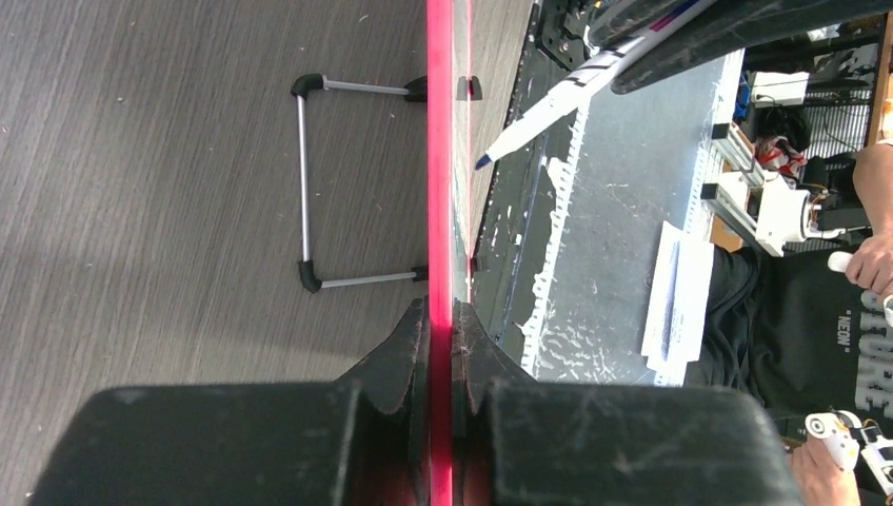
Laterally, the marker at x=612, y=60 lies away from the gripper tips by 0.057 m to the right.
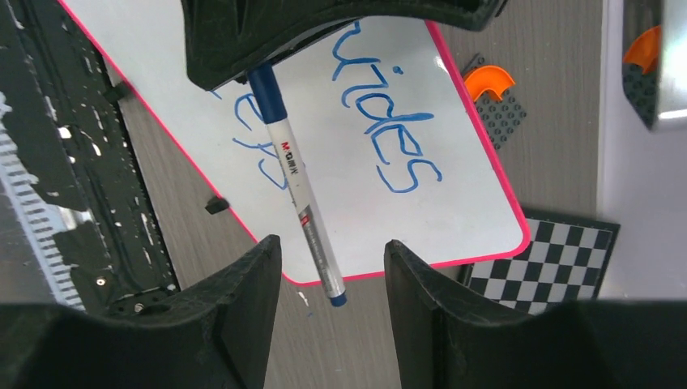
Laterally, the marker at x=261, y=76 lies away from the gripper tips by 0.028 m to the left.
